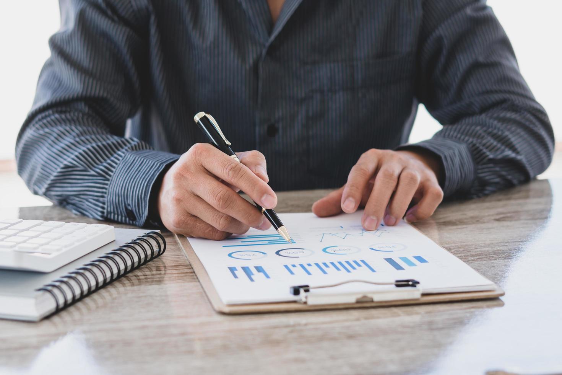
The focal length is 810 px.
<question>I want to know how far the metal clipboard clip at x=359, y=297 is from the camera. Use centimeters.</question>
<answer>57.7 cm</answer>
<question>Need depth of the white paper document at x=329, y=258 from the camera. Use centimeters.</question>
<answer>64.9 cm</answer>
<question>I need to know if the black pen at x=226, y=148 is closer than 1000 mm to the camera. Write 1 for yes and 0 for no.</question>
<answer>1</answer>
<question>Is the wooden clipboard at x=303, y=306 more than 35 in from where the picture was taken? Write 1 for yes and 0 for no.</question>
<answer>0</answer>
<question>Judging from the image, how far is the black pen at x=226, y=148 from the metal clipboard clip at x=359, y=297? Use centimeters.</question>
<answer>22.1 cm</answer>
